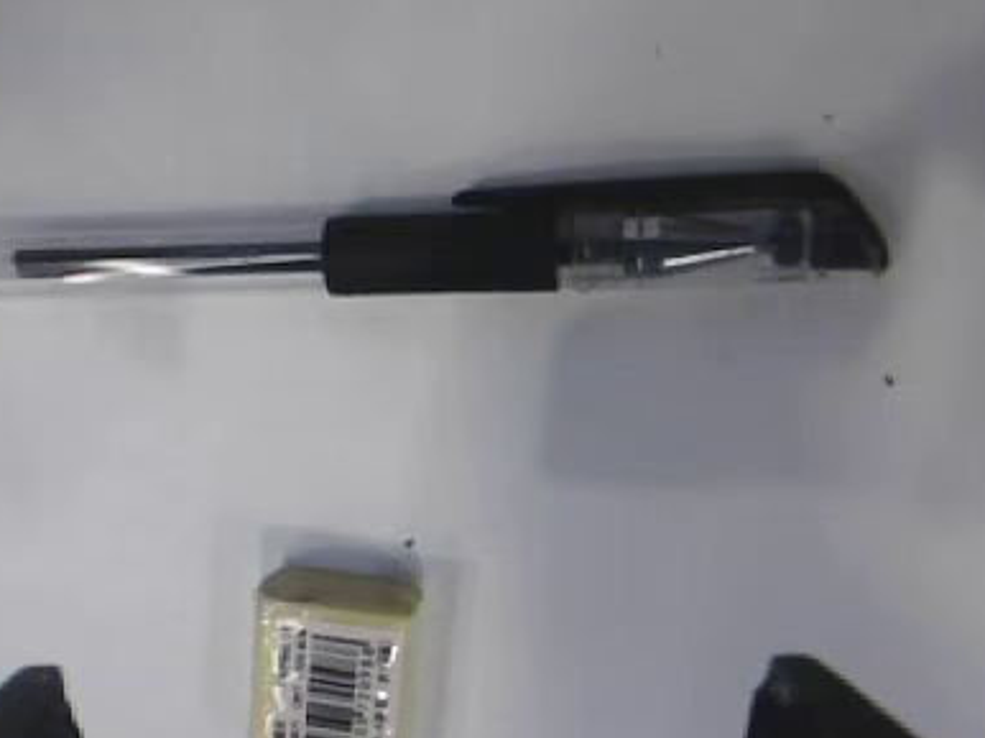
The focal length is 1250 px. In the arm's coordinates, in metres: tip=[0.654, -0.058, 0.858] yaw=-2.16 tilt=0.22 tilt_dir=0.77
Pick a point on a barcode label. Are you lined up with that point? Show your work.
Barcode label: at (340, 672)
Where the gripper would land: (482, 469)
Gap right in the image ≈ -0.017 m
Gap up in the image ≈ -0.026 m
Image right, in the arm's axes = (cos(yaw), sin(yaw)) = (cos(-2.16), sin(-2.16)) = (-0.556, -0.831)
Image up, in the arm's axes = (-sin(yaw), cos(yaw)) = (0.831, -0.556)
Move = gap right · image right + gap up · image up = -0.017 · (-0.556, -0.831) + (-0.026) · (0.831, -0.556) = (-0.012, 0.029) m
Goal = tip + move = (0.654, -0.058) + (-0.012, 0.029) = (0.642, -0.029) m
Length of the move = √((-0.012)² + 0.029²) = 0.031 m
Lined up (within 0.02 m)? 0.031 ≥ 0.02, so no
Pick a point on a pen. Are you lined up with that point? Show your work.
Pen: at (748, 225)
Where the gripper would land: (482, 469)
Gap right in the image ≈ 0.032 m
Gap up in the image ≈ 0.036 m
Image right, in the arm's axes = (cos(yaw), sin(yaw)) = (cos(-2.16), sin(-2.16)) = (-0.556, -0.831)
Image up, in the arm's axes = (-sin(yaw), cos(yaw)) = (0.831, -0.556)
Move = gap right · image right + gap up · image up = 0.032 · (-0.556, -0.831) + 0.036 · (0.831, -0.556) = (0.012, -0.047) m
Goal = tip + move = (0.654, -0.058) + (0.012, -0.047) = (0.666, -0.105) m
Length of the move = √(0.012² + (-0.047)²) = 0.049 m
Lined up (within 0.02 m)? 0.049 ≥ 0.02, so no
